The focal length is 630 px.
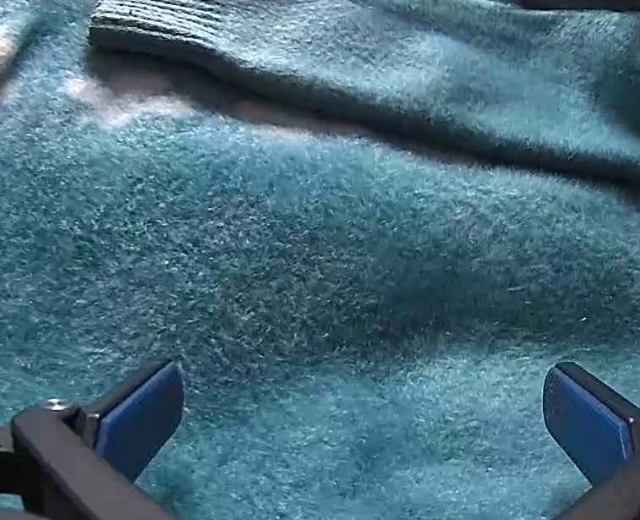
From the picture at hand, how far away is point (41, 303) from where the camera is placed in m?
0.174

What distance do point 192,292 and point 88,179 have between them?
0.189ft

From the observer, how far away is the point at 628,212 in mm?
257

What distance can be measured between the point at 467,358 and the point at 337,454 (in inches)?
2.35

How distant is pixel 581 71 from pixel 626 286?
0.134 meters

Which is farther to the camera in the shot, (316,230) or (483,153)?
(483,153)

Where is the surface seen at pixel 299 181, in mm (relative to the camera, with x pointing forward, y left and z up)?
(225, 7, 28)

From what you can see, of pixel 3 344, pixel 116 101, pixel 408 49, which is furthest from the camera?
pixel 408 49

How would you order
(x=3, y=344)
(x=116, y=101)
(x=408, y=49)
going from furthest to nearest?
1. (x=408, y=49)
2. (x=116, y=101)
3. (x=3, y=344)

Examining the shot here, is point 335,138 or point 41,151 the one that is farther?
point 335,138

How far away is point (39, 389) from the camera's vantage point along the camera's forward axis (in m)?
0.158

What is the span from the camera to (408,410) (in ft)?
0.596

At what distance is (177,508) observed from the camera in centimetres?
14.3

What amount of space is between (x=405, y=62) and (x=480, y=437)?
0.193 metres

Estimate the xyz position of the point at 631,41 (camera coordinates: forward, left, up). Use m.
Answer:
(0.296, -0.167, 0.117)

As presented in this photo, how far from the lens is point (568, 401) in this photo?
12.5cm

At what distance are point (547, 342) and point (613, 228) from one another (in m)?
0.069

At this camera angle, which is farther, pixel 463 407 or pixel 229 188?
pixel 229 188

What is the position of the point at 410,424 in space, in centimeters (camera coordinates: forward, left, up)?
(17.7, -2.6, -4.8)

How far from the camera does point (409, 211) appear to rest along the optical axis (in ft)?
0.746

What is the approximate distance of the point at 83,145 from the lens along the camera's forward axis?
216 millimetres

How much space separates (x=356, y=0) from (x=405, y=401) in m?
0.212

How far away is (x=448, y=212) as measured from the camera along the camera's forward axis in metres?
0.232
